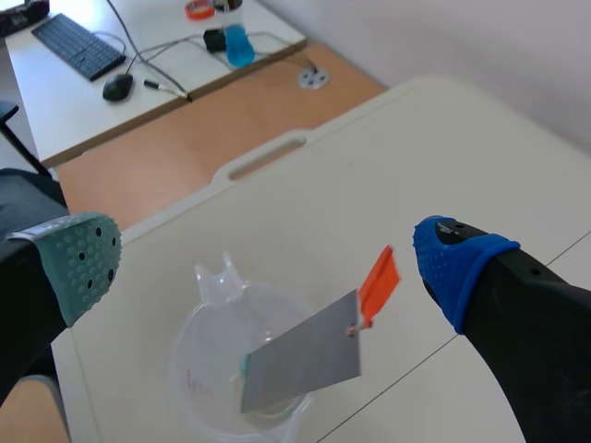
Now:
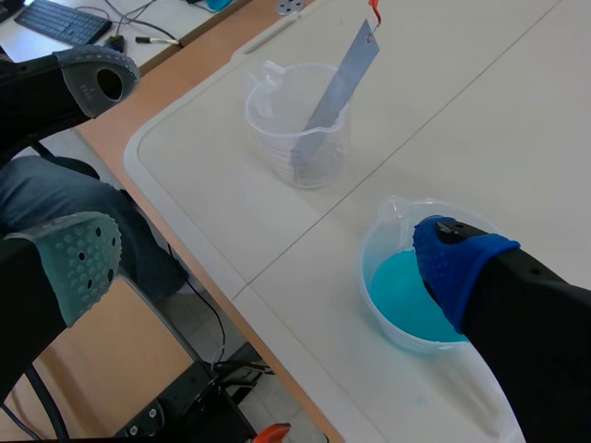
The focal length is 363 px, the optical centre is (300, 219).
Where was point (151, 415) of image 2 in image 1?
out of view
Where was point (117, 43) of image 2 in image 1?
[125, 84]
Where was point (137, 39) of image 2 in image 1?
[145, 82]
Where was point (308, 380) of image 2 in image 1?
out of view
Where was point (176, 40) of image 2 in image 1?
[185, 92]
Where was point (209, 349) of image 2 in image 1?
hidden
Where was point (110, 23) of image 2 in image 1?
[123, 58]
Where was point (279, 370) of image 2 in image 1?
out of view
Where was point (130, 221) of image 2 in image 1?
hidden
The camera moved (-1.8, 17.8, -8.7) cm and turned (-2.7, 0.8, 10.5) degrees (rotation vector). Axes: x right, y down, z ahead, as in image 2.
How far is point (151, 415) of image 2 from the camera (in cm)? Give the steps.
In image 1: out of view, so can't triangulate
Depth by eye: about 46.7 cm
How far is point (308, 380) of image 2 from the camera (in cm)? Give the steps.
In image 1: out of view, so can't triangulate
Depth by eye: about 27.8 cm
